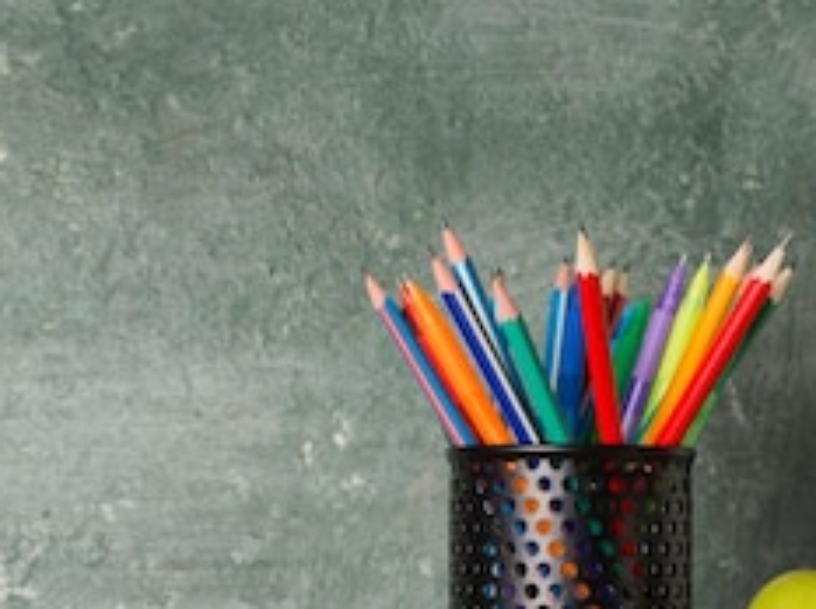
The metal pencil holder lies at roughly 1.16 meters from the camera.
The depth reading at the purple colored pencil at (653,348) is 1.17 meters.
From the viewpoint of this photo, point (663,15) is 1.35 meters away.
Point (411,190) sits 1.35 meters from the camera.
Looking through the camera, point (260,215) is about 1.35 meters away.
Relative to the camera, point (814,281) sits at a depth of 1.35 meters.
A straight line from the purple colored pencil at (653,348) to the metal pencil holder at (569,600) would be 0.09 meters long.
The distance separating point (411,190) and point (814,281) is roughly 0.16 meters.
